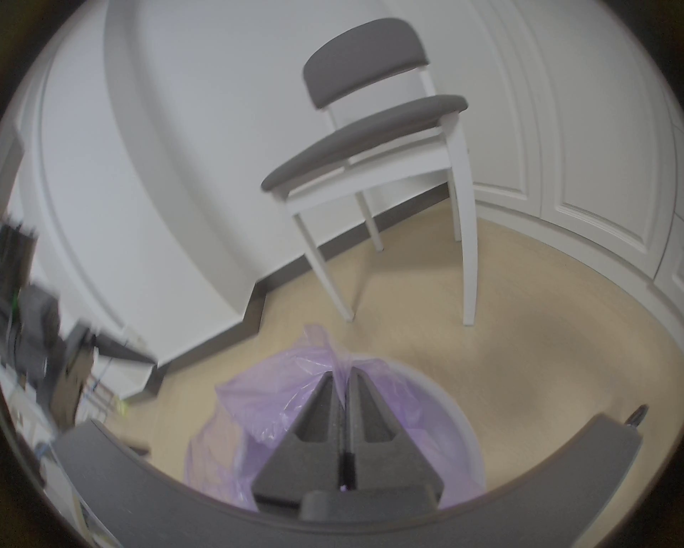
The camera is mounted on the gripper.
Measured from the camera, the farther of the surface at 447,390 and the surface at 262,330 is the surface at 262,330.
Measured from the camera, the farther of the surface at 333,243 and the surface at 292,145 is the surface at 333,243.
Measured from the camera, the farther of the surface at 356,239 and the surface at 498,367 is the surface at 356,239.
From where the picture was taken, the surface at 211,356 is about 70.8 centimetres away.
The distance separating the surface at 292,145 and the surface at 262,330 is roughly 78.7 centimetres.
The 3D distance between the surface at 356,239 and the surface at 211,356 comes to 90.7 centimetres.
